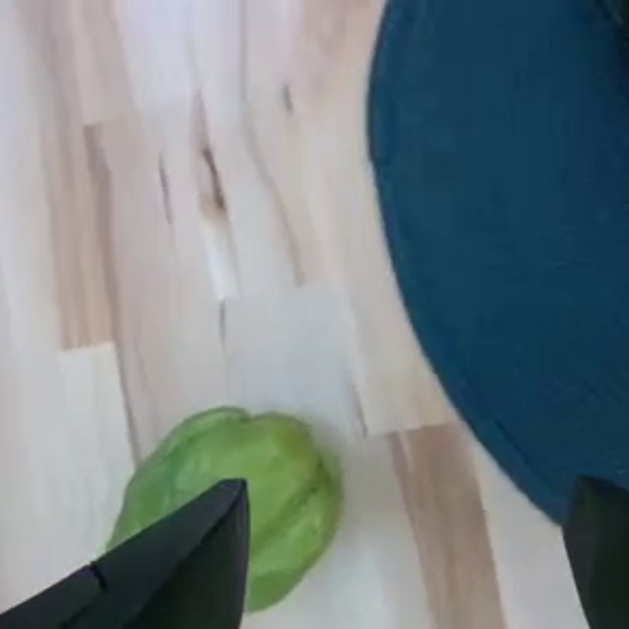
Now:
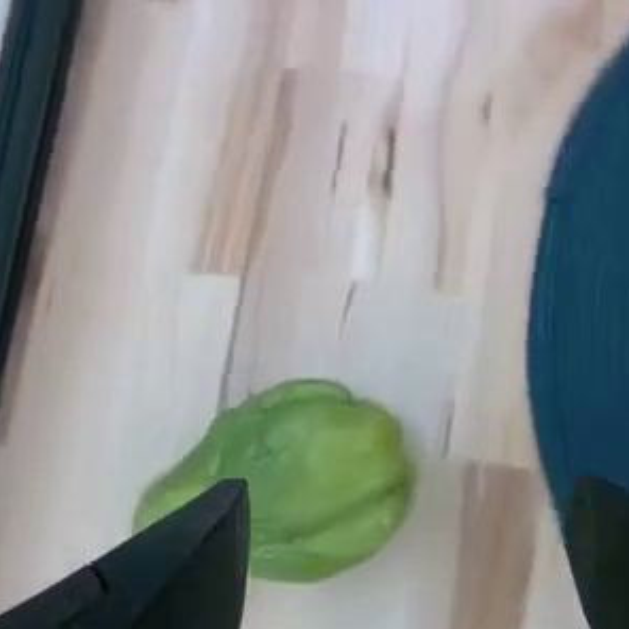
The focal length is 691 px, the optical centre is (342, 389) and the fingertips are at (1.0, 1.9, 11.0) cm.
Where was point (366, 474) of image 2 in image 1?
[281, 484]
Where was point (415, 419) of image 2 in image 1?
[321, 411]
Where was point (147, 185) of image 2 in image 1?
out of view
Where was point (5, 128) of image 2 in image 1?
out of view
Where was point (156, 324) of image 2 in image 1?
[47, 411]
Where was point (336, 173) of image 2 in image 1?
[168, 207]
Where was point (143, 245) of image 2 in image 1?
[9, 343]
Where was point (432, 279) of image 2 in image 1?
[292, 275]
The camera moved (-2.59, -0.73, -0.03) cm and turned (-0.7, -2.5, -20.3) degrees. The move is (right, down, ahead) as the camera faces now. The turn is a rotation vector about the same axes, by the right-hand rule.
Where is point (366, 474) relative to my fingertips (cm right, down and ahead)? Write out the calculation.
Match in image 1: (281, 484)
Lens distortion: small
Corrected for the turn = (281, 484) rotated by (0.7, 2.5, 20.3) degrees = (283, 454)
Shift in x = 283 - 366 = -83 px
Pixels from centre = 283 - 342 = -59 px
Depth = (focal length * move right - pixels from centre * move ahead) / shift = (691 * (-2.59) - (-59) * (-0.03)) / (-83) = (-1789.69 - 1.77) / (-83) = -1791.46 / (-83) = 21.6 cm
Right of the camera = (x - centre x) * depth / focal length = (366 - 342) * 21.6 / 691 = 0.8 cm
Down from the camera = (y - centre y) * depth / focal length = (474 - 389) * 21.6 / 691 = 2.7 cm
Offset = (right, down, depth) - fingertips = (0.8, 2.7, 21.6) - (1.0, 1.9, 11.0) = (-0.2, 0.8, 10.6) cm
Between the fingers? no
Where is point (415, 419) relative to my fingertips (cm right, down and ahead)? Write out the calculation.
Match in image 1: (321, 411)
Lens distortion: small
Corrected for the turn = (321, 411) rotated by (0.7, 2.5, 20.3) degrees = (346, 399)
Shift in x = 346 - 415 = -69 px
Pixels from centre = 346 - 342 = 4 px
Depth = (focal length * move right - pixels from centre * move ahead) / shift = (691 * (-2.59) - 4 * (-0.03)) / (-69) = (-1789.69 - (-0.12)) / (-69) = -1789.57 / (-69) = 25.9 cm
Right of the camera = (x - centre x) * depth / focal length = (415 - 342) * 25.9 / 691 = 2.7 cm
Down from the camera = (y - centre y) * depth / focal length = (419 - 389) * 25.9 / 691 = 1.1 cm
Offset = (right, down, depth) - fingertips = (2.7, 1.1, 25.9) - (1.0, 1.9, 11.0) = (1.7, -0.8, 14.9) cm
Between the fingers? no
